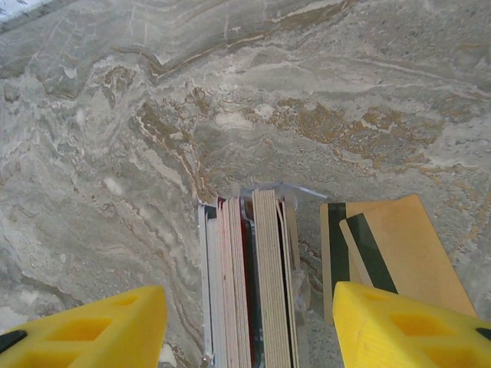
**Depth estimate for the stacks at column 249, row 276, please. Answer in centimetres.**
Its depth is about 13.4cm.

**Check whether the end effector's approach axis comes within 4.4cm of the stacks at column 249, row 276. True or false?**
True

